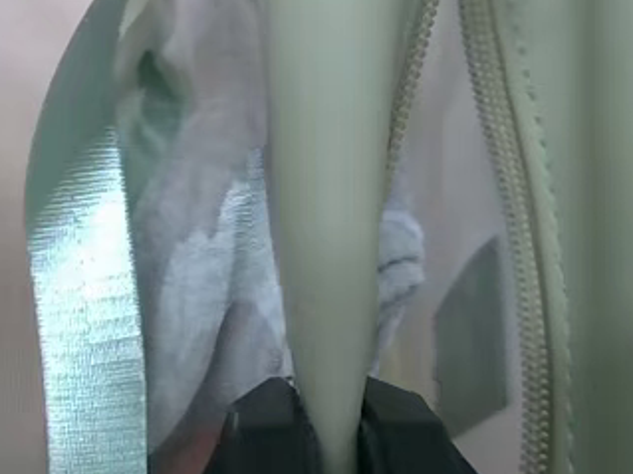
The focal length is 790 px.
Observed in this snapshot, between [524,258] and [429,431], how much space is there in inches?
1.15

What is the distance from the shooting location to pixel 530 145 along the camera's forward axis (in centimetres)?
10.0

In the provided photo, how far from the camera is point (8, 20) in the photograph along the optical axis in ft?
0.839

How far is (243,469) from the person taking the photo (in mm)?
70

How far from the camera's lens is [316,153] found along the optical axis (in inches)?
3.15

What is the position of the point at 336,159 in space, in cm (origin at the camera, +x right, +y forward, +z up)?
(0.2, 8.0, 0.8)

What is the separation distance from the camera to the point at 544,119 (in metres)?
0.101

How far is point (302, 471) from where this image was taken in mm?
71

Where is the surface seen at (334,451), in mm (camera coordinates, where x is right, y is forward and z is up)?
(2, 78, -22)

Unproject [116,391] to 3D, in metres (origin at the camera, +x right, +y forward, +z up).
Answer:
(-0.028, 0.108, -0.022)

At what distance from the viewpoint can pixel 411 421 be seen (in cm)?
7.7

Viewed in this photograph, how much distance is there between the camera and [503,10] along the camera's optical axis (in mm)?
103

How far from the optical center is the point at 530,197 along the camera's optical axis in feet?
0.321
